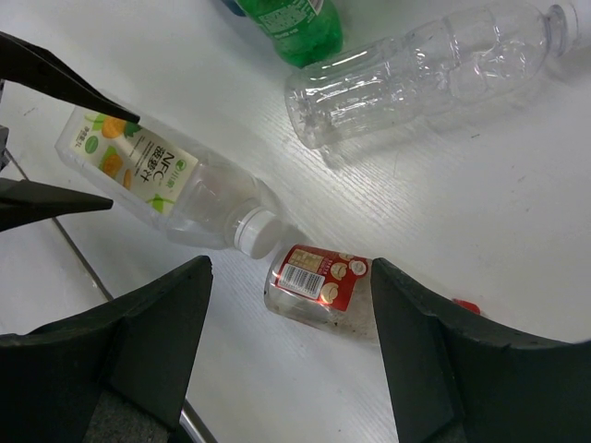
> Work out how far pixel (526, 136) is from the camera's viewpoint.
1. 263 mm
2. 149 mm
1.
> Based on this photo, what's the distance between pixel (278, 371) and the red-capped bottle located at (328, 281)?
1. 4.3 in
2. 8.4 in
1.
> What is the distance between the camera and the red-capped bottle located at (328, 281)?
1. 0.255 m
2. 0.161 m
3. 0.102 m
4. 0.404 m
1.
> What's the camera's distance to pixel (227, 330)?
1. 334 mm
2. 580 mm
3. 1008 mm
1.
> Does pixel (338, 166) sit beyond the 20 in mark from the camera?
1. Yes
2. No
2.
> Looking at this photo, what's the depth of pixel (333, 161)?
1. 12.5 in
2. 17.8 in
1.
